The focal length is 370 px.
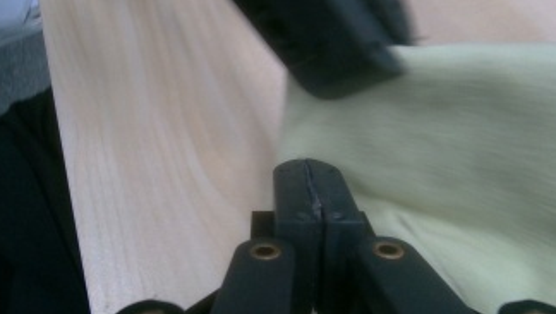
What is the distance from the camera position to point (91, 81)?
0.159 metres

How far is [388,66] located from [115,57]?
0.431 feet

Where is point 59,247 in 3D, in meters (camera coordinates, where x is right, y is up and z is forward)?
(-0.132, -0.055, 0.220)

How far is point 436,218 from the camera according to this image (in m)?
0.090

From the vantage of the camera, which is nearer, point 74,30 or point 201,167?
point 201,167

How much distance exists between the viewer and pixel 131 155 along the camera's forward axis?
0.141m

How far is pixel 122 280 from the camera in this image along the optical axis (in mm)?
119

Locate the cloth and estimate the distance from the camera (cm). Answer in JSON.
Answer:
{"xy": [498, 131], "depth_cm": 8.3}

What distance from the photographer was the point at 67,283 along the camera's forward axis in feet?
0.697

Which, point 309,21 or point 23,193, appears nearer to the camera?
point 309,21

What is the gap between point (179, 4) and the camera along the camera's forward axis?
0.576 feet

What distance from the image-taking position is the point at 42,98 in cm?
26.9

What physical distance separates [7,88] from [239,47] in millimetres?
976

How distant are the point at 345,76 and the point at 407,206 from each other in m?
0.035

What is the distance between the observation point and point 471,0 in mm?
160

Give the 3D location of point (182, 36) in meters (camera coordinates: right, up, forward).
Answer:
(-0.042, 0.053, 0.166)

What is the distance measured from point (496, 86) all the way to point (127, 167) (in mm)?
119
